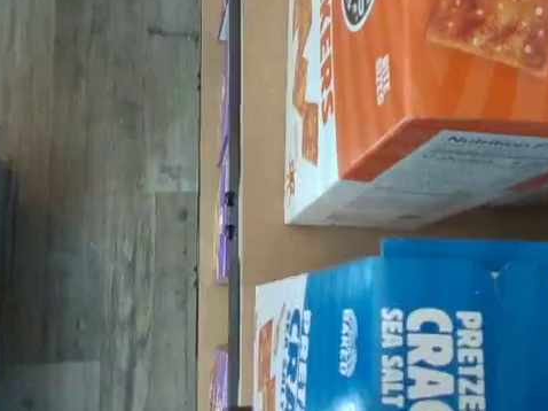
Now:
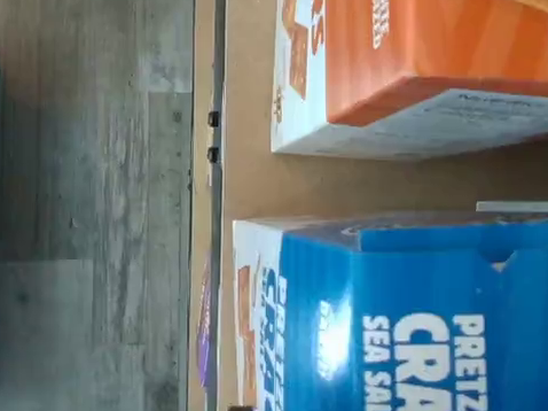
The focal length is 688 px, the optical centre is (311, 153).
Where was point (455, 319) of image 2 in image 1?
[458, 314]
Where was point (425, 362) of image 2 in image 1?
[433, 348]
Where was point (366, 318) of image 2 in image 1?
[384, 310]
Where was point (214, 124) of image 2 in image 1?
[231, 203]
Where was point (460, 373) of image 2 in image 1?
[461, 360]
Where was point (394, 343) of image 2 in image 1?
[407, 332]
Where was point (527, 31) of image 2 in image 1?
[500, 82]
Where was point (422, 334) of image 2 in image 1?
[430, 325]
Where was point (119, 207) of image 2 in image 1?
[126, 307]
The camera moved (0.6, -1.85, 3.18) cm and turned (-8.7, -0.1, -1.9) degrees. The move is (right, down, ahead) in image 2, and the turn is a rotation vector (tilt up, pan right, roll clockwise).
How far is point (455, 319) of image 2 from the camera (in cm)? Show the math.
In image 1: (458, 314)
Lens distortion: small
Corrected for the turn = (458, 314) rotated by (8.7, 0.1, 1.9) degrees = (452, 211)
Shift in y = 211 − 319 = -108 px
Pixels from centre = 211 − 153 = 58 px
Depth = (focal length × move down − pixels from centre × move ahead) ÷ shift = (688 × (-1.85) − 58 × 3.18) ÷ (-108) = (-1272.8 − 184.44) ÷ (-108) = -1457.24 ÷ (-108) = 13.5 cm
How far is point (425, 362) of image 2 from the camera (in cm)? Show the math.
In image 1: (433, 348)
Lens distortion: small
Corrected for the turn = (433, 348) rotated by (8.7, 0.1, 1.9) degrees = (426, 243)
Shift in y = 243 − 362 = -119 px
Pixels from centre = 243 − 153 = 90 px
Depth = (focal length × move down − pixels from centre × move ahead) ÷ shift = (688 × (-1.85) − 90 × 3.18) ÷ (-119) = (-1272.8 − 286.2) ÷ (-119) = -1559 ÷ (-119) = 13.1 cm
